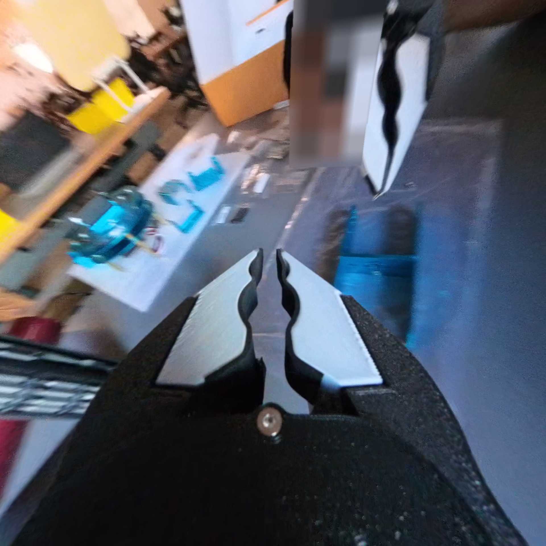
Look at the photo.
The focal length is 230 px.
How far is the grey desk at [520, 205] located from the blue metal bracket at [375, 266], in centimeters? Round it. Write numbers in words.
twelve centimetres
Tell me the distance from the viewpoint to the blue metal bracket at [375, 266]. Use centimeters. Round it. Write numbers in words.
nineteen centimetres
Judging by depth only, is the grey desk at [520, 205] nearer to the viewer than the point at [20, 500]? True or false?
true
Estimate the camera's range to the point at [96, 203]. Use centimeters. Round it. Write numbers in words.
thirty centimetres
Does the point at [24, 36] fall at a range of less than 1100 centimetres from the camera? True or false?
true
